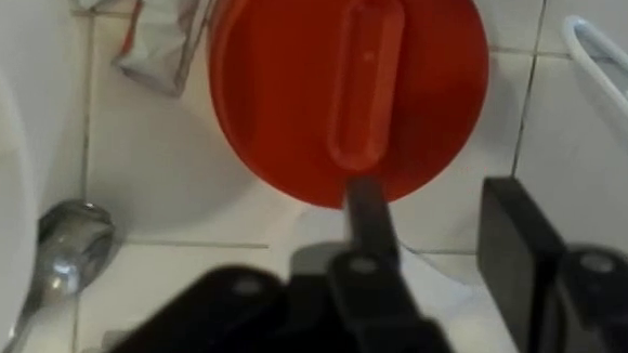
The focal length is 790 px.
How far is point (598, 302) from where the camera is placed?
119mm

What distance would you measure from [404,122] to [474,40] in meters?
0.045

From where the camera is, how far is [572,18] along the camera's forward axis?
399 mm

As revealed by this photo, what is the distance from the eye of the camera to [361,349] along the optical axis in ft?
0.324

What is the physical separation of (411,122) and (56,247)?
174mm

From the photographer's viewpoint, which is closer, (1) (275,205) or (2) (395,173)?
(2) (395,173)

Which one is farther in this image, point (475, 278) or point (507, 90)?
point (475, 278)

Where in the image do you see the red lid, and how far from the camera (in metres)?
(351,66), 0.319 metres

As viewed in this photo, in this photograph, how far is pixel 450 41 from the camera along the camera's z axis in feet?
1.076

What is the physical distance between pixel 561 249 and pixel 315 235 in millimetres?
280

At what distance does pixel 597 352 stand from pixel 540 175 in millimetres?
334

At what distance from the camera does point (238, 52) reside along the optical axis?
0.316 m

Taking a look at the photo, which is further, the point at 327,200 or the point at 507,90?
the point at 507,90

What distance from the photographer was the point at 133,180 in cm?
38.7

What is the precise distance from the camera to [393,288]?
122mm

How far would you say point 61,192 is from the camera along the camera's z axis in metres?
0.381

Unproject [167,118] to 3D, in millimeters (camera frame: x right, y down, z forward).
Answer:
(-71, -28, 381)

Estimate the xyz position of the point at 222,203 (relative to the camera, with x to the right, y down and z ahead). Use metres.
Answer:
(-0.046, 0.013, 0.400)
